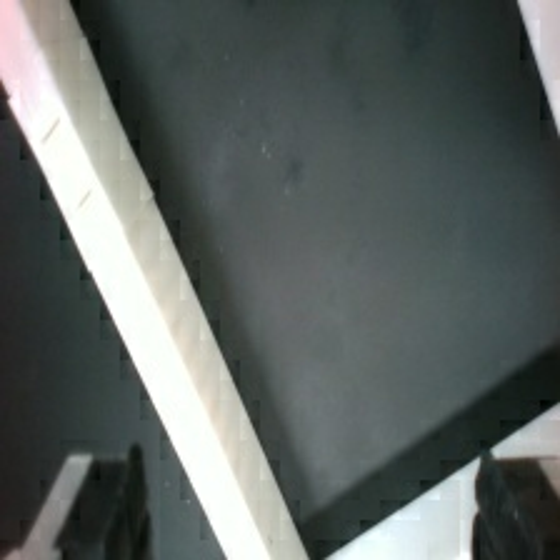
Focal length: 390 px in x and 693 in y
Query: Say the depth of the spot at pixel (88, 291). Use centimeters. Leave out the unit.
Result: 21.5
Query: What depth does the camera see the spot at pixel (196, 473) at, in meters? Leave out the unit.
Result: 0.193
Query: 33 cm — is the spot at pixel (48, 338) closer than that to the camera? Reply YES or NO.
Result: YES
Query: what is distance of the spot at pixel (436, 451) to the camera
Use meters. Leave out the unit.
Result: 0.207
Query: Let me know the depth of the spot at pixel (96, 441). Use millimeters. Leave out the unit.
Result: 237
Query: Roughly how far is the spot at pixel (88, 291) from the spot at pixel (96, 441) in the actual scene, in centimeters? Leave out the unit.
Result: 5.6
